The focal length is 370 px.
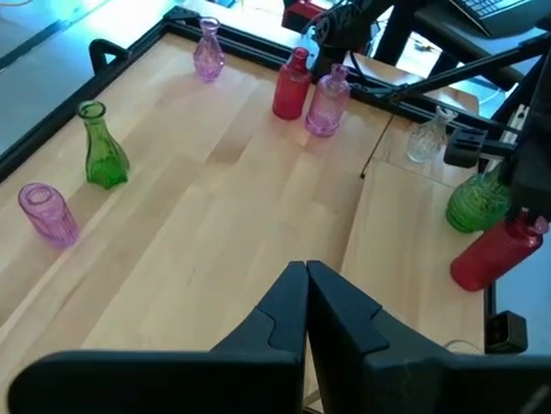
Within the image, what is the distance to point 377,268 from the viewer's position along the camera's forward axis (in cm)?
50.5

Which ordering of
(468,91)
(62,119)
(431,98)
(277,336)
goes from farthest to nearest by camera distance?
(468,91), (431,98), (62,119), (277,336)

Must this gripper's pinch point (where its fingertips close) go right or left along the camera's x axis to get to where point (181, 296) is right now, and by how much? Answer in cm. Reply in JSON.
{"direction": "left", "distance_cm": 13.0}

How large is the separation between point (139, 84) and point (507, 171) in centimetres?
62.5

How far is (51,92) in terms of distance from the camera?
1.817 m

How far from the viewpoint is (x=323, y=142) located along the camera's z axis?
70.2 centimetres

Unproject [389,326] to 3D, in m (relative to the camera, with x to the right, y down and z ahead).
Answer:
(0.021, 0.022, 0.067)

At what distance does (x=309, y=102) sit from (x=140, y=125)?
330 mm

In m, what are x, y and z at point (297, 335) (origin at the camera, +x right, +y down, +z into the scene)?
(0.004, 0.022, 0.063)

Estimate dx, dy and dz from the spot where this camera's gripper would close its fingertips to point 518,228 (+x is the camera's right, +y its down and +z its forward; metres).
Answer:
(0.272, 0.004, 0.320)

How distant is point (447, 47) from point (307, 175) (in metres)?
0.605

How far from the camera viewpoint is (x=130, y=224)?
0.527 metres

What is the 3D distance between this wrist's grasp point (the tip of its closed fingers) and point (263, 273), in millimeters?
419

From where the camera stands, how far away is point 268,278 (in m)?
0.517

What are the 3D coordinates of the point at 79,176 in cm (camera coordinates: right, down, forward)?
(-29.9, -4.6, 55.9)

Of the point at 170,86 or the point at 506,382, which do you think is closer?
the point at 506,382

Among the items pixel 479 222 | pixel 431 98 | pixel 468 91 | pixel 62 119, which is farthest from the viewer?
pixel 468 91

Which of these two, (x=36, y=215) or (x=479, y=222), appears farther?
(x=479, y=222)

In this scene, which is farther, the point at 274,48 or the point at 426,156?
the point at 274,48

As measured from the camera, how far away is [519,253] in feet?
1.428

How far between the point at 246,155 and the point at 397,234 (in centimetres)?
28.1

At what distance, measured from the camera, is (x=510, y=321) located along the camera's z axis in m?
0.482

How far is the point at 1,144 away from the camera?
158.6cm

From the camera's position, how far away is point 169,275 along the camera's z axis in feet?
1.620

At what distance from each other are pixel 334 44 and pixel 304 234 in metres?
0.384

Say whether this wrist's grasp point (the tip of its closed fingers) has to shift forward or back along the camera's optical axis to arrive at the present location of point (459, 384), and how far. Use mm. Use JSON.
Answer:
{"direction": "back", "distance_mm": 74}

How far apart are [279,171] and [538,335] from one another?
1479mm
